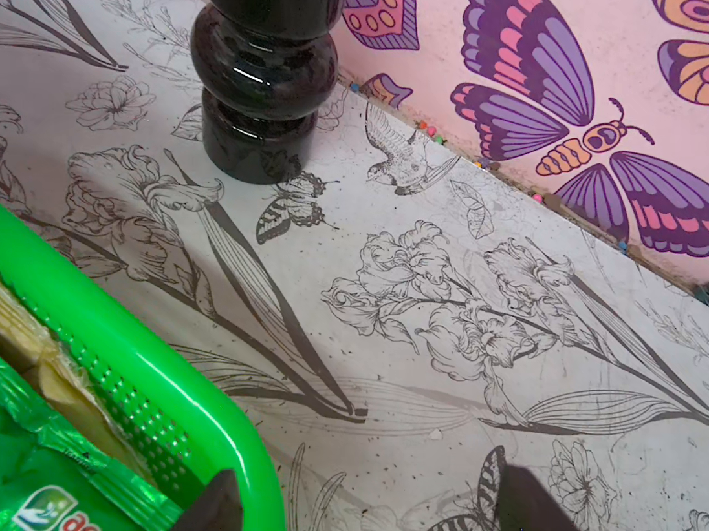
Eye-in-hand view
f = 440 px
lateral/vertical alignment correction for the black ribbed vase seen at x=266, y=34 left: 0.068 meters / up: 0.077 meters
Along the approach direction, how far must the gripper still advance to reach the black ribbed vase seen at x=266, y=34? 0.228 meters
